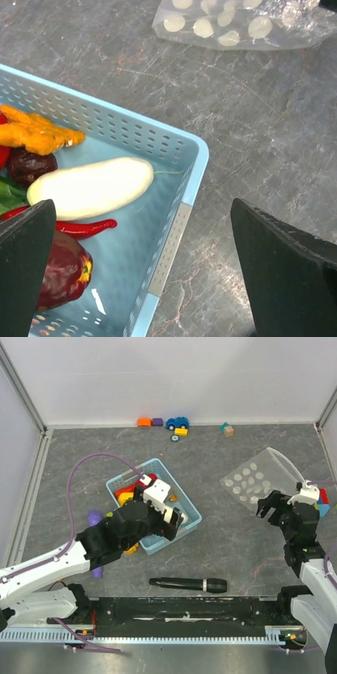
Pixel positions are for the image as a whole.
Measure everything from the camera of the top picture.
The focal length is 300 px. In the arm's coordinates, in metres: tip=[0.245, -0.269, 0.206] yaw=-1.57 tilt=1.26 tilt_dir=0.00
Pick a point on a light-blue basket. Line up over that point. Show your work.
Light-blue basket: at (197, 150)
Spot straight below the gripper: (141, 251)
Offset right in the picture ≈ 0.051 m
Offset up in the picture ≈ 0.083 m
Picture right, in the arm's axes = (cos(yaw), sin(yaw)) = (cos(-1.57), sin(-1.57)) = (0.001, -1.000)
Picture up, in the arm's axes = (-sin(yaw), cos(yaw)) = (1.000, 0.001)
Move = offset right * picture right + offset up * picture up = 0.051 * (0.001, -1.000) + 0.083 * (1.000, 0.001) = (0.083, -0.051) m
Goal = tip + move = (0.245, -0.269) + (0.083, -0.051) = (0.328, -0.320) m
Length of the move = sqrt(0.083^2 + (-0.051)^2) = 0.097 m
Lined up before moving (within 0.02 m)? 0.097 >= 0.02, so no
